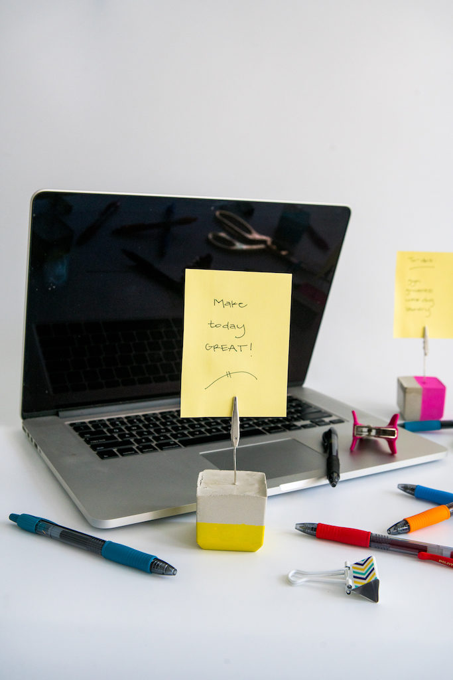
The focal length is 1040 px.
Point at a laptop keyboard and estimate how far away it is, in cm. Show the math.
Position in the image: (187, 428)
Opposite edges: (81, 436), (339, 418)
Span in pixels = √((339 - 81)² + (436 - 418)²) = 259 px
Actual span ≈ 23.3 cm
Depth = focal length · actual span / span in pixels = 1040 · 23.3 / 259 = 93.6 cm
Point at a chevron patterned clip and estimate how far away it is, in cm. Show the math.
Position in the image: (347, 576)
Opposite edges: (288, 575), (378, 579)
Span in pixels = √((378 - 288)² + (579 - 575)²) = 90 px
Actual span ≈ 6.3 cm
Depth = focal length · actual span / span in pixels = 1040 · 6.3 / 90 = 72.8 cm
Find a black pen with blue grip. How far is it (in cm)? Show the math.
Position in the image: (93, 544)
Opposite edges: (9, 516), (175, 573)
Span in pixels = √((175 - 9)² + (573 - 516)²) = 176 px
Actual span ≈ 12.4 cm
Depth = focal length · actual span / span in pixels = 1040 · 12.4 / 176 = 73.3 cm
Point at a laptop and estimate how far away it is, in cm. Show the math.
Position in the image: (140, 350)
Opposite edges: (28, 258), (419, 462)
Span in pixels = √((419 - 28)² + (462 - 258)²) = 441 px
Actual span ≈ 40.3 cm
Depth = focal length · actual span / span in pixels = 1040 · 40.3 / 441 = 95.0 cm
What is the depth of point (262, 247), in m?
1.019
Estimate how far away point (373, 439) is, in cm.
94.4
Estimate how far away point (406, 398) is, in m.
1.047
